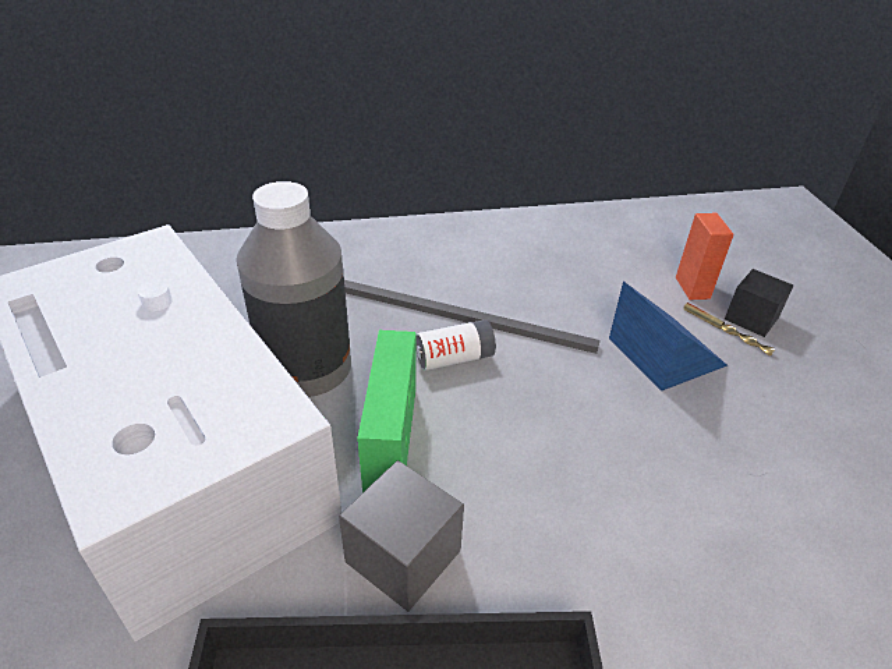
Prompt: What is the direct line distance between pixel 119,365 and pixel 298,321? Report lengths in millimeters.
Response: 99

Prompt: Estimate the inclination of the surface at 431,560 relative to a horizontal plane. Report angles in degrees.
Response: 90

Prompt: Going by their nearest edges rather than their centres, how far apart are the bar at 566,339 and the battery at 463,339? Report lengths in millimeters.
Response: 16

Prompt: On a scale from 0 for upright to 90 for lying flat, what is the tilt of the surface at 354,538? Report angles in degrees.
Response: 0

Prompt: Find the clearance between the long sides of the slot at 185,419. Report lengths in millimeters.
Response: 7

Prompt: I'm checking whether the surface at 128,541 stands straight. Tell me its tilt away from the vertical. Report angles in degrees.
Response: 0

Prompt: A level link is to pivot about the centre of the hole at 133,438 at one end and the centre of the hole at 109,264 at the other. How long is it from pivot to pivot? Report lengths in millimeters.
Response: 148

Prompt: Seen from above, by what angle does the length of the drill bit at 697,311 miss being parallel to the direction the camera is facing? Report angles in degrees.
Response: 45

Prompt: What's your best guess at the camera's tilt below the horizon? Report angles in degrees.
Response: 41

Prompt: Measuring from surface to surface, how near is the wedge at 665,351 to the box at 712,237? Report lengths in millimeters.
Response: 28

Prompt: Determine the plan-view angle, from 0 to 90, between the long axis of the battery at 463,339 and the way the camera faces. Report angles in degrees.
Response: 70

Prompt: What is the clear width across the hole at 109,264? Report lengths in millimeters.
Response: 16

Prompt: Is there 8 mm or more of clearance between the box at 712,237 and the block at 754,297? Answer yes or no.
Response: yes

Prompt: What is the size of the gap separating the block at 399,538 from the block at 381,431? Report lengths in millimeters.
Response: 6

